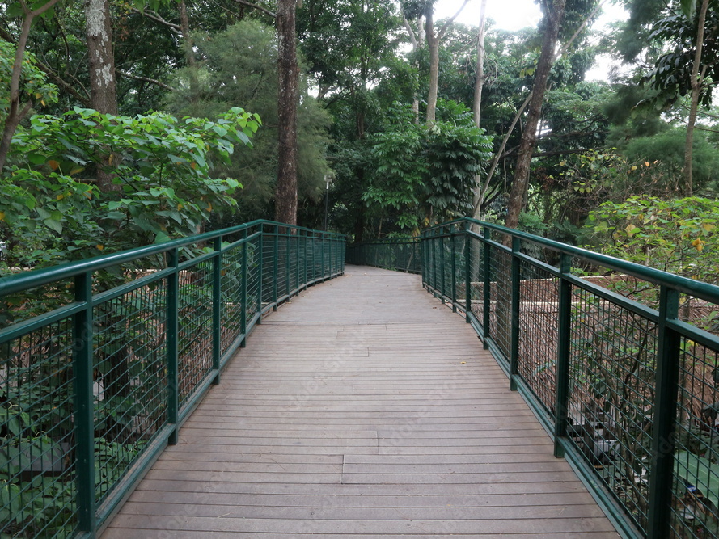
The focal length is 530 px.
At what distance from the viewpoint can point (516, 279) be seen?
12.4ft

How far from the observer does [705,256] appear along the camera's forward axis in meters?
4.97

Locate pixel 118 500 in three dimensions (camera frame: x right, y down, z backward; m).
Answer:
(-1.04, 1.00, -2.30)

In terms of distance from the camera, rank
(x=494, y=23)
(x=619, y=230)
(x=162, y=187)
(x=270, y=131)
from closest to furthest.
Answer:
(x=162, y=187) < (x=619, y=230) < (x=270, y=131) < (x=494, y=23)

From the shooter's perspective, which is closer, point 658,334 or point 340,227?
point 658,334

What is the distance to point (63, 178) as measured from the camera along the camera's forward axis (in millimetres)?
3495

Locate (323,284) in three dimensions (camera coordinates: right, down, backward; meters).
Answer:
(-0.74, 0.30, -11.05)

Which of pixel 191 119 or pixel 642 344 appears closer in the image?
pixel 642 344

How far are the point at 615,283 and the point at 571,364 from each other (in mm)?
2013

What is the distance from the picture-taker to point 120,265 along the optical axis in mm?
3593

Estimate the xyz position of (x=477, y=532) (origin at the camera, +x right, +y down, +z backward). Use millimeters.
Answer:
(497, 1108, -2230)

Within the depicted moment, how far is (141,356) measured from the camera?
2692mm

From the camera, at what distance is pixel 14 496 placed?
1775 millimetres

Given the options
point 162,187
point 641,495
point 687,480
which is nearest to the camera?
point 687,480

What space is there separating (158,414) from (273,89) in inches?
559

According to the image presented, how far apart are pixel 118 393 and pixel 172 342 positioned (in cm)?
51

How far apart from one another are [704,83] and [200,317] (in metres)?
8.16

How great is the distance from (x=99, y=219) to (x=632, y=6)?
36.5 ft

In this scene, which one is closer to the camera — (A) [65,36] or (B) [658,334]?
(B) [658,334]

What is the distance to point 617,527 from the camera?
2.15 meters

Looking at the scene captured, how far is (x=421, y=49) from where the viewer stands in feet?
76.2

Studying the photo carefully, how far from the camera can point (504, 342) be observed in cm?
429

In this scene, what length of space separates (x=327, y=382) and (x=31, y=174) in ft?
8.15
